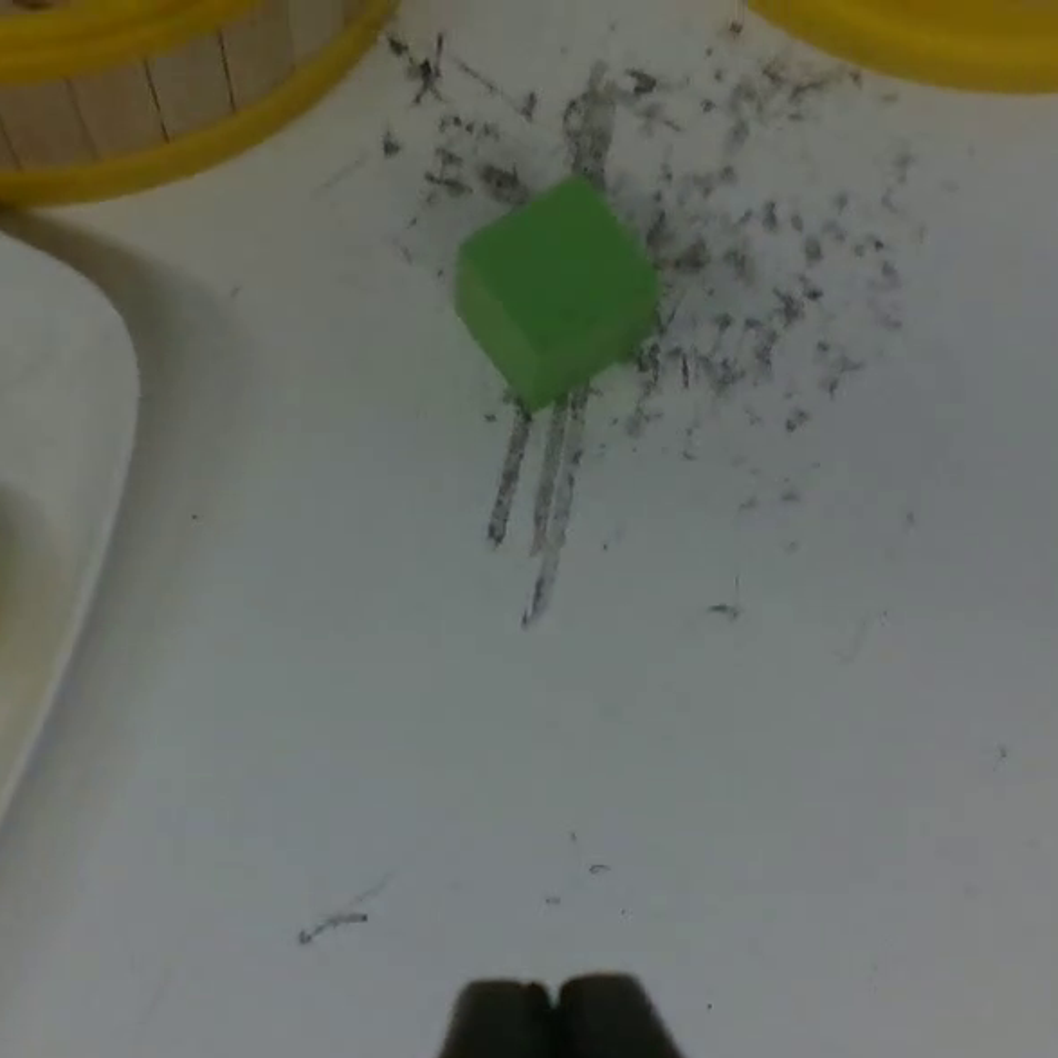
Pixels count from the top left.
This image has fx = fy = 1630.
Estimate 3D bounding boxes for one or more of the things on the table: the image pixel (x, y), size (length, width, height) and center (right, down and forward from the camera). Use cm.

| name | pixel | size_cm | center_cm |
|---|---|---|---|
| green cube | [554, 291] | [4.0, 3.9, 3.6] | [0.5, -5.1, 40.3] |

